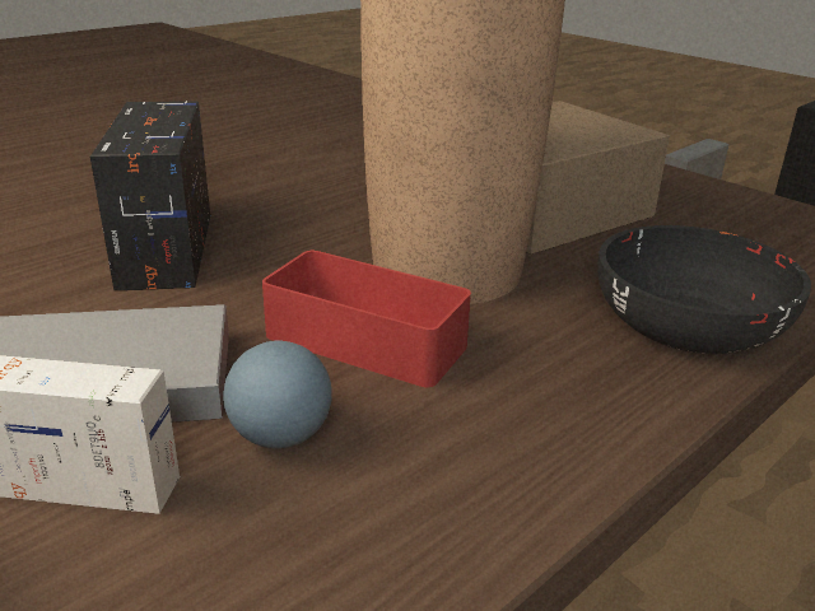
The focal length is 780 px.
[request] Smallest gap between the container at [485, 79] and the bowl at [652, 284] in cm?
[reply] 4.0 centimeters
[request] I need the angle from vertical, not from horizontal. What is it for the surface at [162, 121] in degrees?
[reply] 90°
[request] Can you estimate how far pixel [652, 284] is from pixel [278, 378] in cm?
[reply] 23.9 centimeters
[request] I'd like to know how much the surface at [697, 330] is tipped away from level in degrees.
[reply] 78°
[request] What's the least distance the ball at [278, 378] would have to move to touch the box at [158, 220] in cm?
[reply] 12.3 centimeters
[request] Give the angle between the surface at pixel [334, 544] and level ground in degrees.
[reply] 0°
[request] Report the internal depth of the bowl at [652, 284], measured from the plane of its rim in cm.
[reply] 3.3 centimeters
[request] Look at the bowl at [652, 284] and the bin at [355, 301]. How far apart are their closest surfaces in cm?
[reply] 7.1 centimeters
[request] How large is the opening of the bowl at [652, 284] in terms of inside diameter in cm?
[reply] 9.5 centimeters
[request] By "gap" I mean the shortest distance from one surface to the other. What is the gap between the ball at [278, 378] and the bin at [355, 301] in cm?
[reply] 3.9 centimeters
